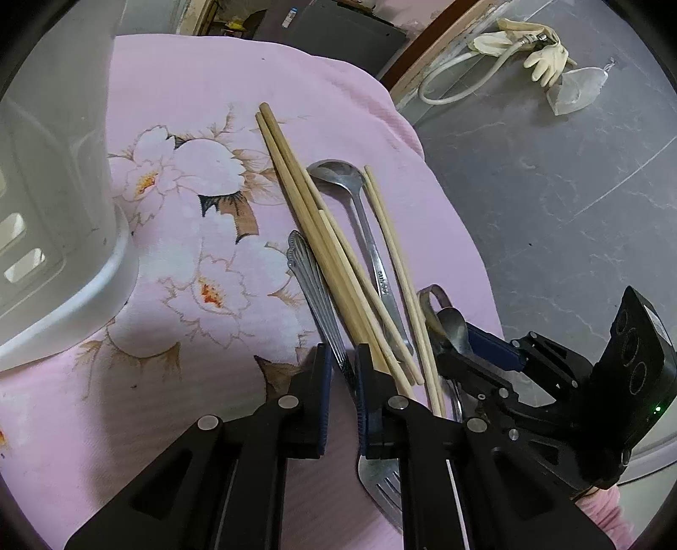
sensor-to-grey floor at (550, 190) distance: 492 millimeters
depth at the steel fork at (315, 291): 134 millimeters
distance camera to the point at (436, 142): 769 millimeters
the point at (501, 321)/the pink flowered cloth at (211, 127) farther from lens: the point at (501, 321)
the point at (217, 237) z-depth: 113 millimeters
the point at (142, 160) distance from viewpoint: 102 millimeters
